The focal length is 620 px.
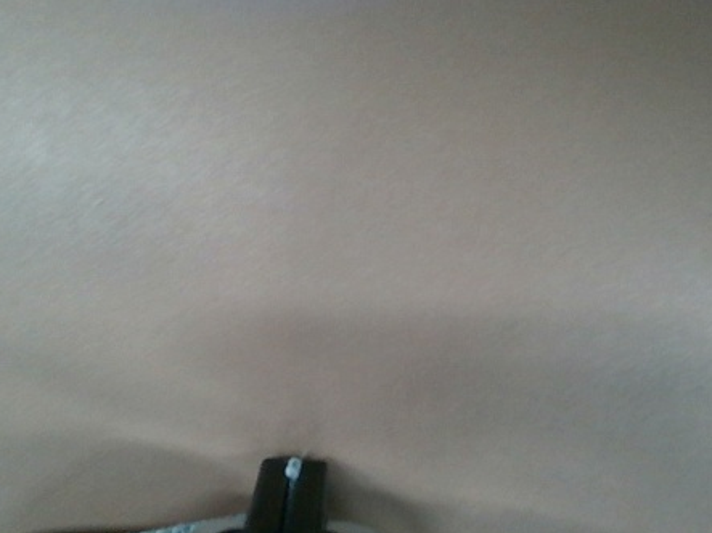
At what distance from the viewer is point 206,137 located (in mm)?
156

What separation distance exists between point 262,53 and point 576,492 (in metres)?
0.138

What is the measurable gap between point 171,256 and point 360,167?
0.174ft

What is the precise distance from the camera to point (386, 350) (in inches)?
6.24

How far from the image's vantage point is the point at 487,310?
16.0cm

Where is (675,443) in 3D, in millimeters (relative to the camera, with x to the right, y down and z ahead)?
(83, 46, 162)

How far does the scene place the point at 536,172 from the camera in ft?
0.524

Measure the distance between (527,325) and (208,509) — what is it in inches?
3.72

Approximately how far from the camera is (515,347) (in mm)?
160

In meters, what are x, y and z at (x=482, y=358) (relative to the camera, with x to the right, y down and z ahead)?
(0.032, 0.024, 0.160)

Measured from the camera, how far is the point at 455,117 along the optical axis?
0.159 meters

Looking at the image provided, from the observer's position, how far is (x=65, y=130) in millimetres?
155

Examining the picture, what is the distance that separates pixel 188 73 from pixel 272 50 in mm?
22

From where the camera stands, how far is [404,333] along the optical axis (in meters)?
0.159

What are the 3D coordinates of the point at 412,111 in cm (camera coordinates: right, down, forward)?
(1.4, -3.9, 15.8)

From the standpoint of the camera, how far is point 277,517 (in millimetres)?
131

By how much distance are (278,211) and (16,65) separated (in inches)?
2.99

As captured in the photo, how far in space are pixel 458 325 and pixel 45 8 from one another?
5.19 inches
